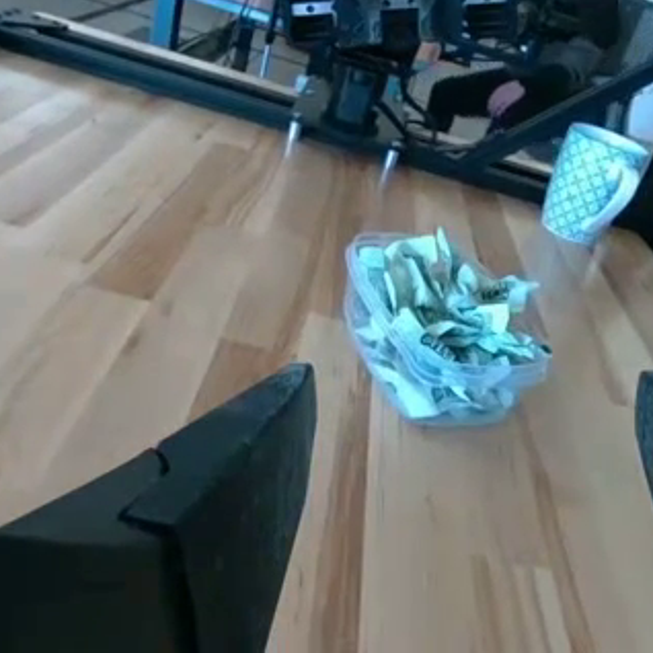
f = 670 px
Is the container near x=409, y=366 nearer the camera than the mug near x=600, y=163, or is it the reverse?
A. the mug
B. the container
B
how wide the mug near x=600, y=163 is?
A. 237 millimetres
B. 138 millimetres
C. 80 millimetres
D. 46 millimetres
C
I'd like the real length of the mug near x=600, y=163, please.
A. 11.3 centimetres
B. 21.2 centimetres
A
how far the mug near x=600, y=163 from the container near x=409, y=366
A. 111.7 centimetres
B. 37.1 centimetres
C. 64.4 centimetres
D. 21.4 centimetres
B
